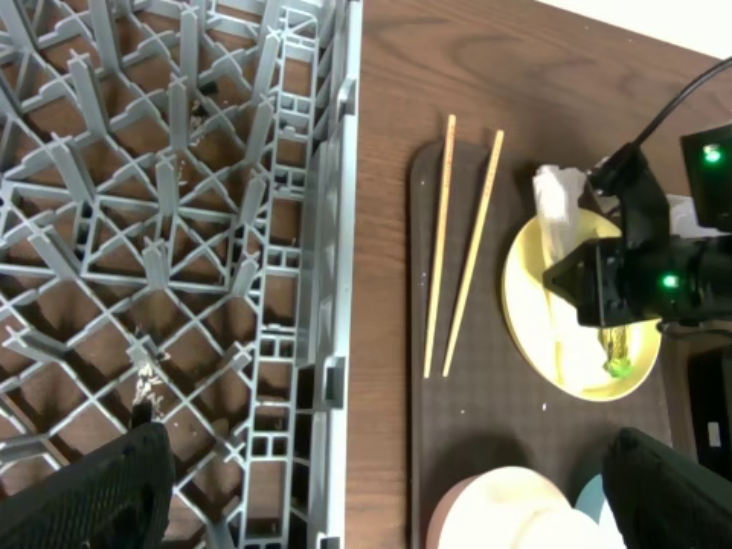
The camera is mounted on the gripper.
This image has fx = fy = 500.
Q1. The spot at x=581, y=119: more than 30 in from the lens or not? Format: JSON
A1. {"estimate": false}

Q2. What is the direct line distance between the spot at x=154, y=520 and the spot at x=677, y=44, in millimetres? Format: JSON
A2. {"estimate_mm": 803}

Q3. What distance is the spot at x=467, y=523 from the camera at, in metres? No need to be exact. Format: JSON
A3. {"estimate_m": 0.33}

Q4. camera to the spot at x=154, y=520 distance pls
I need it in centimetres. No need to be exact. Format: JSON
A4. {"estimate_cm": 9}

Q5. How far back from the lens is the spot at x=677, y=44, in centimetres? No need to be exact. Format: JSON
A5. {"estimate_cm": 64}

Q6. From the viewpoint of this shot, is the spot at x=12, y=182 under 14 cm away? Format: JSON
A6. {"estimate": false}

